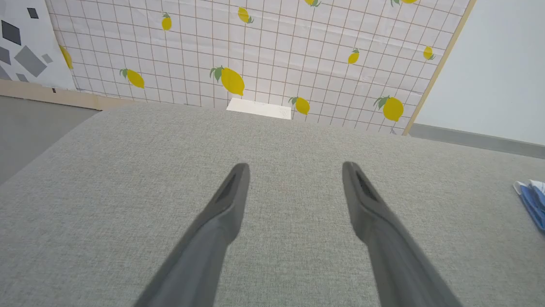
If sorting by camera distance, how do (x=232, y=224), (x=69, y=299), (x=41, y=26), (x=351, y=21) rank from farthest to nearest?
1. (x=41, y=26)
2. (x=351, y=21)
3. (x=69, y=299)
4. (x=232, y=224)

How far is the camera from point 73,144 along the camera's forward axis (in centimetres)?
27.3

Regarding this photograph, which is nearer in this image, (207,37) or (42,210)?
(42,210)

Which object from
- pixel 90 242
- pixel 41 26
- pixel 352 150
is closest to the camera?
pixel 90 242

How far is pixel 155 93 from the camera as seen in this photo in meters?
0.861

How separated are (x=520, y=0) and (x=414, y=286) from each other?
1228mm

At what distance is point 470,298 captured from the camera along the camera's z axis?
16.2 centimetres

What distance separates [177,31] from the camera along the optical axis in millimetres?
727

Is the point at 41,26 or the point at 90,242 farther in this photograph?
the point at 41,26

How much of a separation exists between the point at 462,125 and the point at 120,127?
1.313 metres

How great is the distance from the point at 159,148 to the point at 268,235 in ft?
0.525

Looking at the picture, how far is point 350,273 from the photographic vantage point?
0.559 feet

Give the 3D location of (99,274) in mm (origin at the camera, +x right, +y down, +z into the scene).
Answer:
(-114, 80, 158)

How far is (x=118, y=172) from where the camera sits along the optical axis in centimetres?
23.3

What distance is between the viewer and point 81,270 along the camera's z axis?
15.9cm

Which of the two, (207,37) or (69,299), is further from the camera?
(207,37)

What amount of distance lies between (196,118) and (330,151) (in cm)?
18.7

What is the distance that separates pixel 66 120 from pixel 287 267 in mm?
1046

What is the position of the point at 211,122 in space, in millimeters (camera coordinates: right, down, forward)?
(-83, -43, 326)

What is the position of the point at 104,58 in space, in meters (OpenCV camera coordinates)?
(-0.557, -0.316, 0.792)

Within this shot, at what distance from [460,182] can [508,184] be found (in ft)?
0.274

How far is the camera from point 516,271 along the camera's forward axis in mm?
182

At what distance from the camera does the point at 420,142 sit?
35.9 cm
